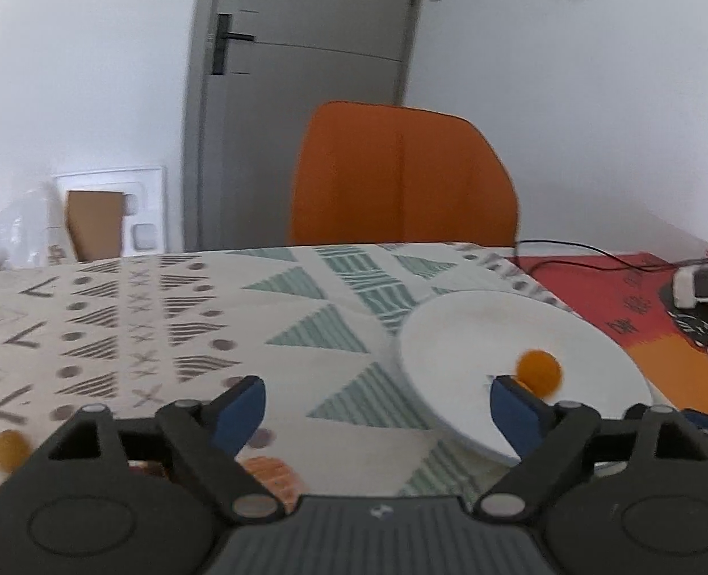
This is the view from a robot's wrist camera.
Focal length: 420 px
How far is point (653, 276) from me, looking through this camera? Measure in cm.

60.1 centimetres.

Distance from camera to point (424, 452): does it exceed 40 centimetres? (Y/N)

N.

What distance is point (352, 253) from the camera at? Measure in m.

0.494 metres.

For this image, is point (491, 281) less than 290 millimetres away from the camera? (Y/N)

N.

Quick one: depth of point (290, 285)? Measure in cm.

40.6 centimetres.

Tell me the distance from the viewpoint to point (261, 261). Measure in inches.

17.4 inches.

